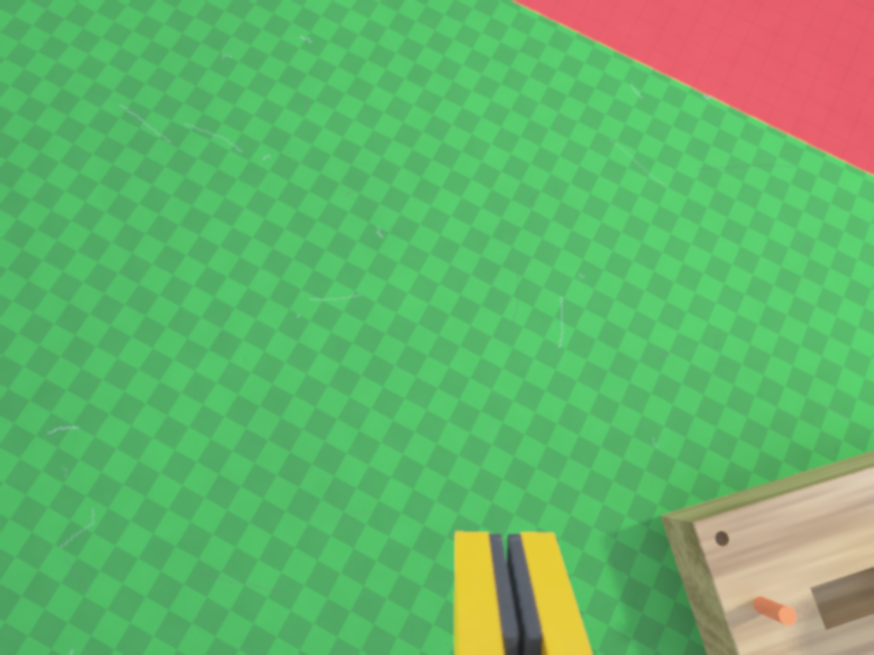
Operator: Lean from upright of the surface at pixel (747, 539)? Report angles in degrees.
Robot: 90
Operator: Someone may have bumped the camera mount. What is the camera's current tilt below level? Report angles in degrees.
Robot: 77
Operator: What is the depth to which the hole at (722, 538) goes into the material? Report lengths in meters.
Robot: 0.004
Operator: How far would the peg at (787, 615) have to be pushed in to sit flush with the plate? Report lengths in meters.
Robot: 0.015
